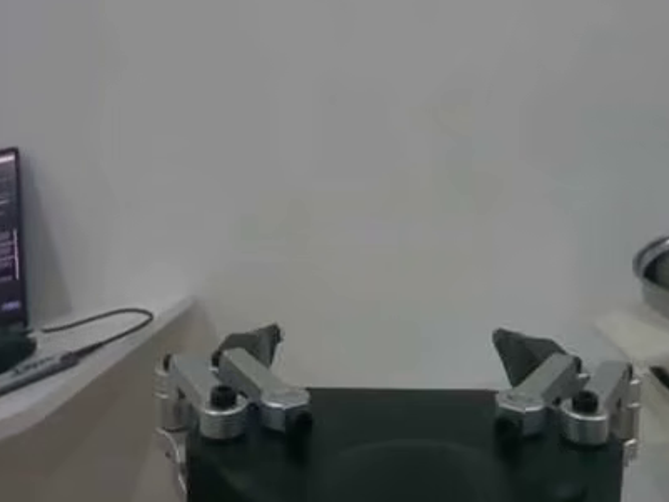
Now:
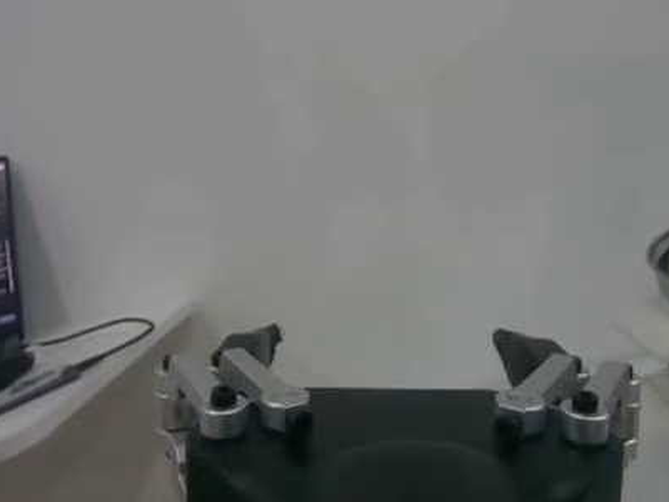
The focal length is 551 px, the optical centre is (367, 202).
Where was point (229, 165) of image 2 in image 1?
[233, 163]
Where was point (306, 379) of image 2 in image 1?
[306, 378]
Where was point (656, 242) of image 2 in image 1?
[643, 251]
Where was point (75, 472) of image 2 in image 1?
[73, 459]
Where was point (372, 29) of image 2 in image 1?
[377, 33]
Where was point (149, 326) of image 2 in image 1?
[148, 316]
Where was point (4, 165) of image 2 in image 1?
[14, 156]
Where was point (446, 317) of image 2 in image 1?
[441, 319]
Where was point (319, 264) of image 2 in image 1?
[318, 262]
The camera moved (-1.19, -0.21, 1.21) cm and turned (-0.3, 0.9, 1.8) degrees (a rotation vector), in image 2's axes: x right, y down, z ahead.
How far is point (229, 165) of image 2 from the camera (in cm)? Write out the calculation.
In image 1: (233, 163)
Lens distortion: small
Without the rotation = (233, 163) rotated by (0.3, -0.9, -1.8) degrees = (223, 164)
Parallax in x = 223 - 229 = -6 px, too small to triangulate
Depth ≈ 74.5 cm
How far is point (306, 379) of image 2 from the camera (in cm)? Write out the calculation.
In image 1: (306, 378)
Lens distortion: small
Without the rotation = (306, 378) rotated by (0.3, -0.9, -1.8) degrees = (303, 377)
Parallax in x = 303 - 306 = -3 px, too small to triangulate
Depth ≈ 76.4 cm
